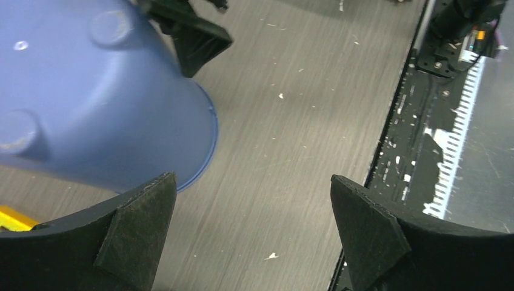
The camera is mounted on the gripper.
From the viewpoint of this photo, the blue bucket at (110, 120) is 21.5 centimetres away.
The arm's lateral step to align the jaws with the blue bucket at (110, 120) is 11.9 centimetres left.
